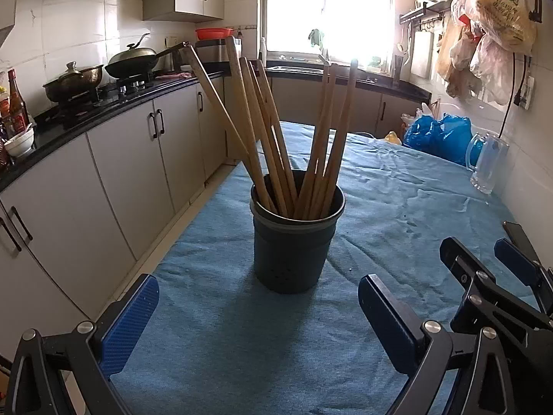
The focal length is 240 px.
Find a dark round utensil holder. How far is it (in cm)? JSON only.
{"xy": [294, 246], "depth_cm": 18.5}
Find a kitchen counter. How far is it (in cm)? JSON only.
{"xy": [81, 119], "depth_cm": 63.4}
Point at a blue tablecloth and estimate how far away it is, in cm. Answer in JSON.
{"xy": [246, 354], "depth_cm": 17.6}
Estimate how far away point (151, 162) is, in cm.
103.3
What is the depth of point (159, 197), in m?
1.153
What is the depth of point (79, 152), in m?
0.618
